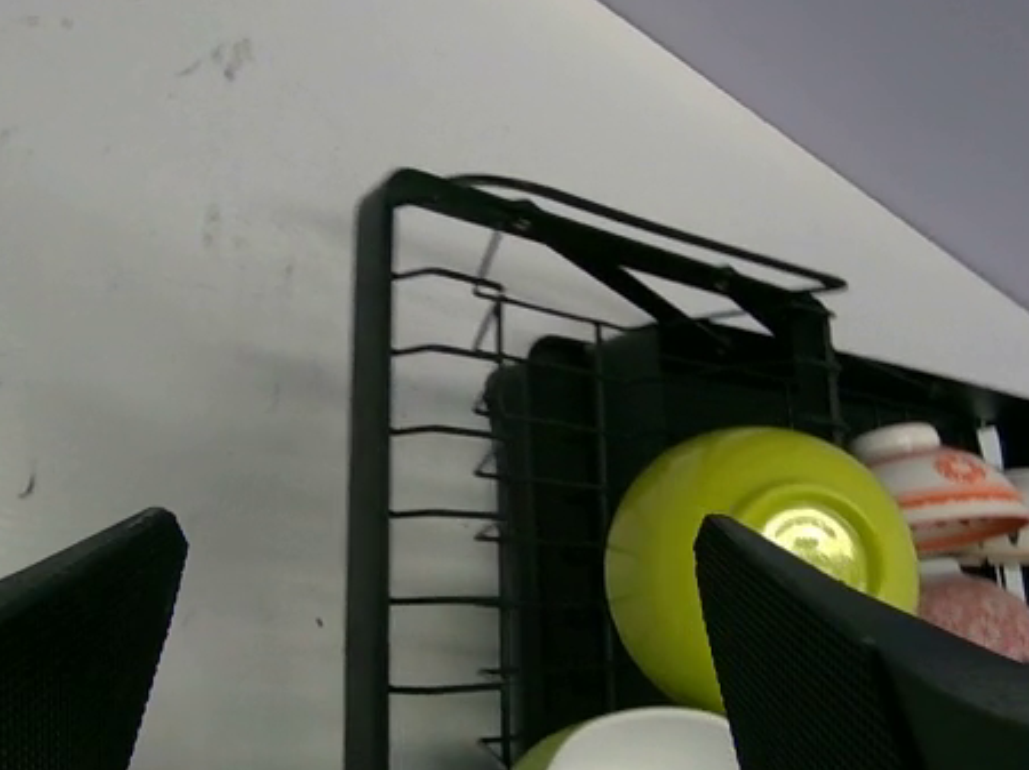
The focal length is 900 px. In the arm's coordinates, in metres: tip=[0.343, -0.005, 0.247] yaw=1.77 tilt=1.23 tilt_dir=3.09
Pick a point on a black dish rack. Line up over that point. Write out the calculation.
Black dish rack: pixel (643, 396)
Going straight down, the gripper lands at: (102, 603)
Error right in the image ≈ 0.187 m
Error up in the image ≈ 0.092 m
Image right, in the arm's axes = (cos(yaw), sin(yaw)) = (cos(1.77), sin(1.77)) = (-0.198, 0.980)
Image up, in the arm's axes = (-sin(yaw), cos(yaw)) = (-0.980, -0.198)
Move = error right × image right + error up × image up = 0.187 × (-0.198, 0.980) + 0.092 × (-0.980, -0.198) = (-0.127, 0.165) m
New position = tip + move = (0.343, -0.005) + (-0.127, 0.165) = (0.216, 0.160) m
Length of the move = √((-0.127)² + 0.165²) = 0.208 m
Lined up before moving (within 0.02 m)? 0.208 ≥ 0.02, so no
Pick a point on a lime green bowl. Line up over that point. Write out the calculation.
Lime green bowl: pixel (796, 487)
Going straight down, the gripper lands at: (102, 603)
Error right in the image ≈ 0.167 m
Error up in the image ≈ 0.036 m
Image right, in the arm's axes = (cos(yaw), sin(yaw)) = (cos(1.77), sin(1.77)) = (-0.198, 0.980)
Image up, in the arm's axes = (-sin(yaw), cos(yaw)) = (-0.980, -0.198)
Move = error right × image right + error up × image up = 0.167 × (-0.198, 0.980) + 0.036 × (-0.980, -0.198) = (-0.068, 0.157) m
New position = tip + move = (0.343, -0.005) + (-0.068, 0.157) = (0.275, 0.152) m
Length of the move = √((-0.068)² + 0.157²) = 0.171 m
Lined up before moving (within 0.02 m)? 0.171 ≥ 0.02, so no
